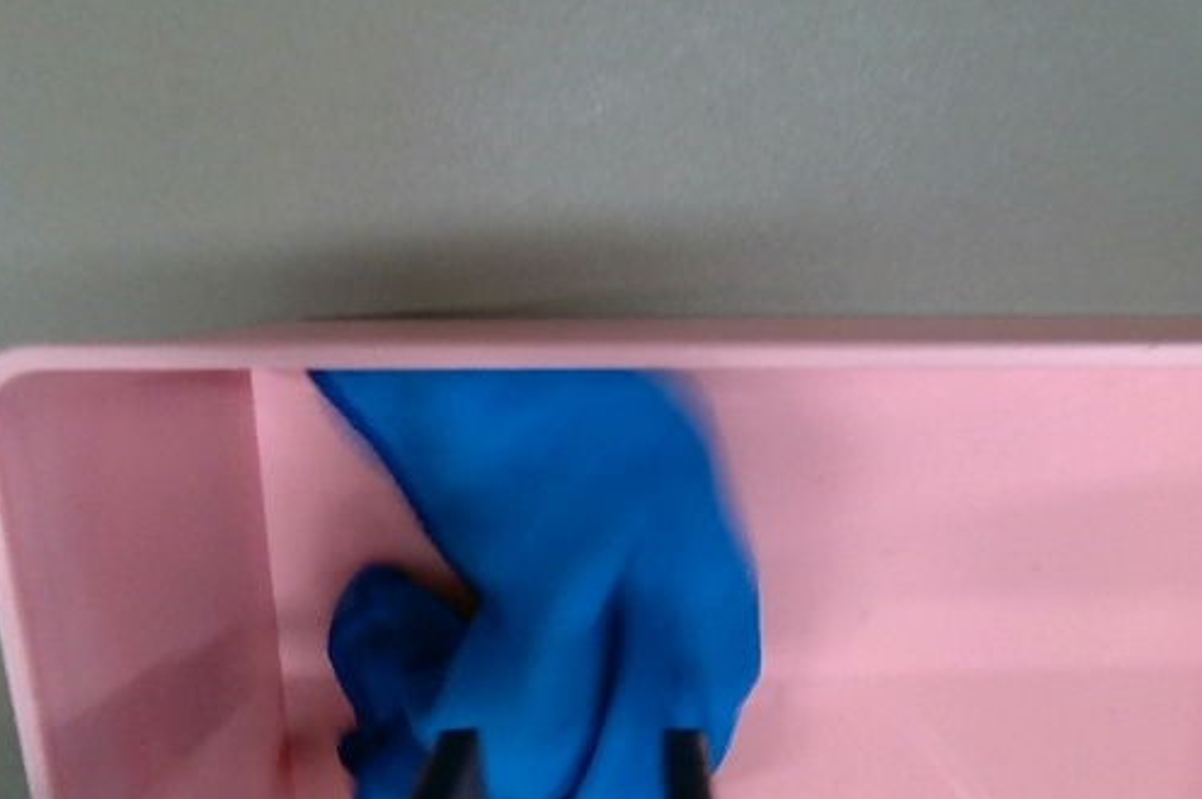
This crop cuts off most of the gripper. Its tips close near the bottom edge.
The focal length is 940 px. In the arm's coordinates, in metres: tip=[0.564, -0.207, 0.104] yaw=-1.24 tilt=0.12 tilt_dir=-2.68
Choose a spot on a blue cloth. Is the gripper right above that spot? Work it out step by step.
Blue cloth: at (553, 630)
Going straight down, the gripper lands at: (577, 644)
Gap right in the picture ≈ -0.007 m
Gap up in the picture ≈ 0.002 m
Picture right, in the arm's axes = (cos(yaw), sin(yaw)) = (cos(-1.24), sin(-1.24)) = (0.325, -0.946)
Picture up, in the arm's axes = (-sin(yaw), cos(yaw)) = (0.946, 0.325)
Move = gap right × picture right + gap up × picture up = -0.007 × (0.325, -0.946) + 0.002 × (0.946, 0.325) = (0.000, 0.007) m
Goal = tip + move = (0.564, -0.207) + (0.000, 0.007) = (0.564, -0.200) m
Distance to move = √(0.000² + 0.007²) = 0.007 m
Lined up (within 0.02 m)? 0.007 < 0.02, so yes
